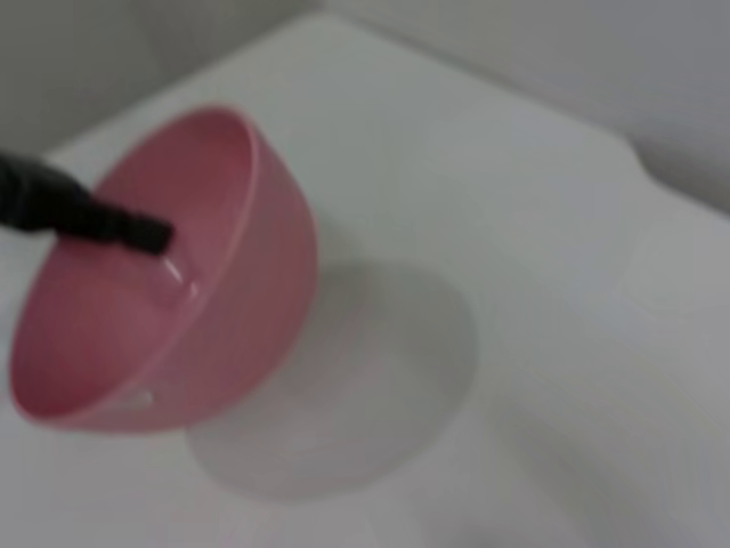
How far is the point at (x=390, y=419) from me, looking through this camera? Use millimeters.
343 mm

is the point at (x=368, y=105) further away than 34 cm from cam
yes

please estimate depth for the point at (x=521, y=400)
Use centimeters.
33.1 cm

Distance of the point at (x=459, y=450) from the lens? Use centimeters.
32.1 cm

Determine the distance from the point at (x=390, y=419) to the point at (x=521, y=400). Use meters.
0.065 m

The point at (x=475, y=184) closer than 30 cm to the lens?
no

